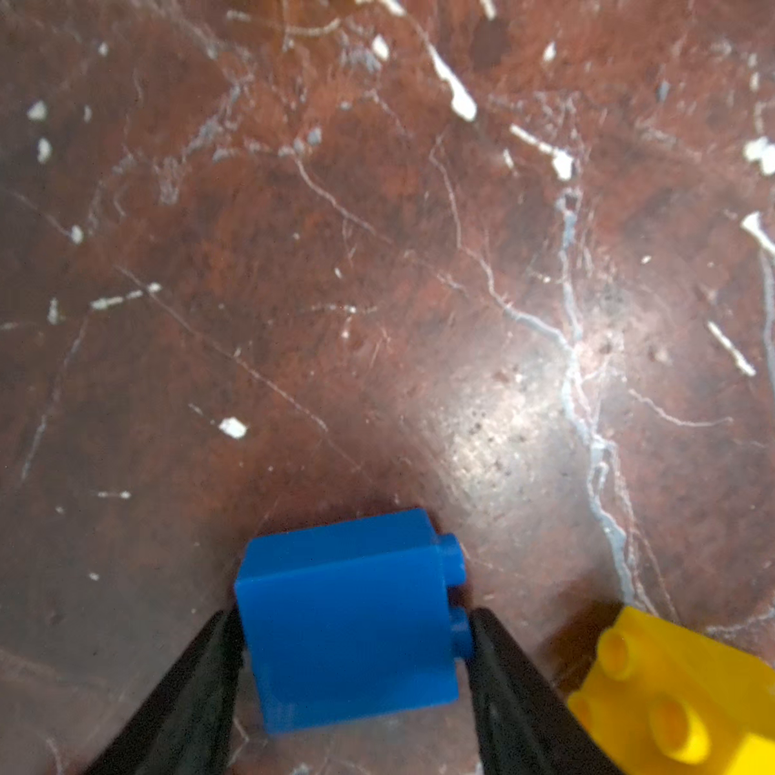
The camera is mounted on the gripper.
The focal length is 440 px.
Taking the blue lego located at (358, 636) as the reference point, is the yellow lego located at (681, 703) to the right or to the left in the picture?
right
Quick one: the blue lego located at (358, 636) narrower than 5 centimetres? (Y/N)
Y
